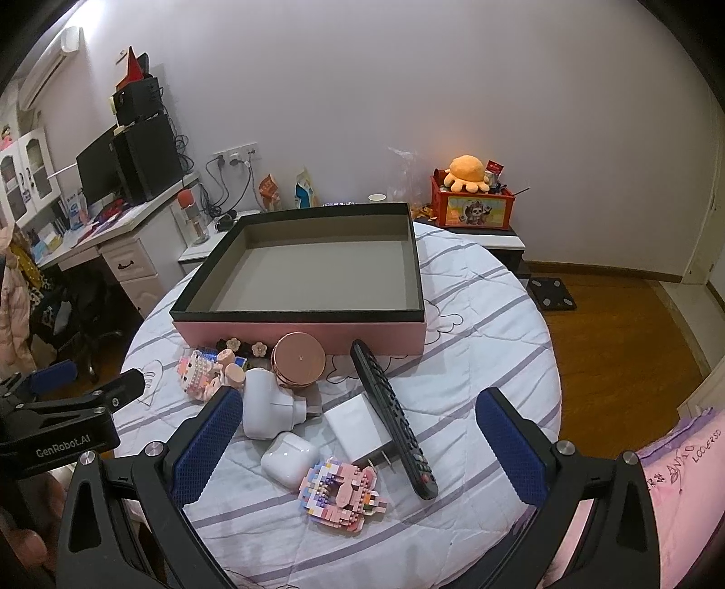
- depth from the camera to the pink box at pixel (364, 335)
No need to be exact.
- 26 cm.
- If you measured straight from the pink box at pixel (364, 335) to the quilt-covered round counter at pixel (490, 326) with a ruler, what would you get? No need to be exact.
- 14 cm.
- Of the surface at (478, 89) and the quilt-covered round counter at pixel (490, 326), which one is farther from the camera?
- The surface at (478, 89).
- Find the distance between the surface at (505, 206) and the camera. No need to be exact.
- 95 cm.
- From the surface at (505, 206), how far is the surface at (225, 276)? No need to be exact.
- 104 cm.
